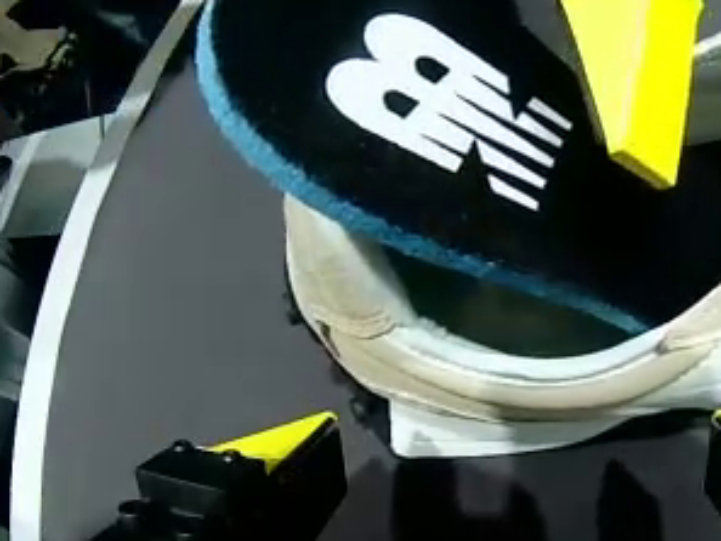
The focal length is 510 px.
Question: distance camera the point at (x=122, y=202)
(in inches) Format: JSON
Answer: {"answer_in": 11.9}

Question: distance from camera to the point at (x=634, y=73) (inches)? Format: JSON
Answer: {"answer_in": 2.7}

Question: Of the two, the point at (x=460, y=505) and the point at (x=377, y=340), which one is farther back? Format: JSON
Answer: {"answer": "point at (x=460, y=505)"}

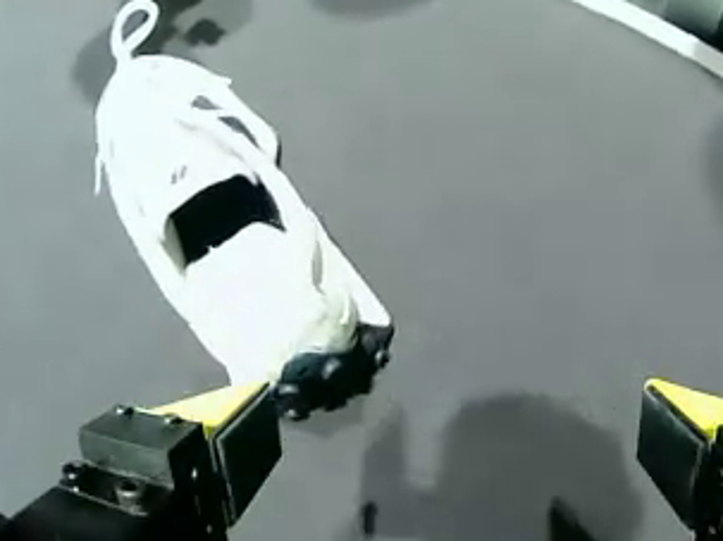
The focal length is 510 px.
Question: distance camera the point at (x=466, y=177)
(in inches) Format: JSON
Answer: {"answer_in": 12.1}

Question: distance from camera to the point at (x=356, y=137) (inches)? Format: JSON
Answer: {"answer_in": 13.3}

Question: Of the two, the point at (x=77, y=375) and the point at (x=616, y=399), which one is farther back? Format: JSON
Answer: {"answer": "point at (x=77, y=375)"}

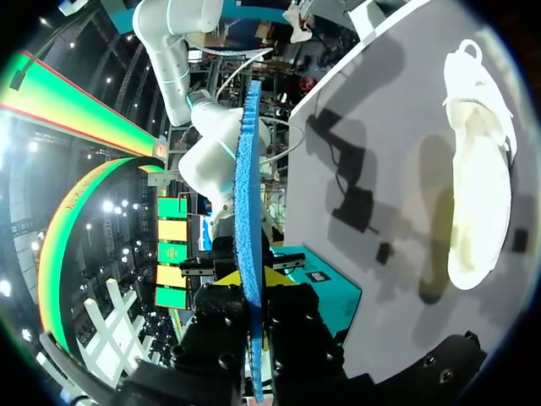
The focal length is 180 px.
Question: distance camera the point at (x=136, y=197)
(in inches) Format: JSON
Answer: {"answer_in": 203.0}

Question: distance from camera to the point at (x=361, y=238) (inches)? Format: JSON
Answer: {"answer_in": 14.5}

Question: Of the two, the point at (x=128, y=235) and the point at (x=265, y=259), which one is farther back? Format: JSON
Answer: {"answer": "point at (x=128, y=235)"}

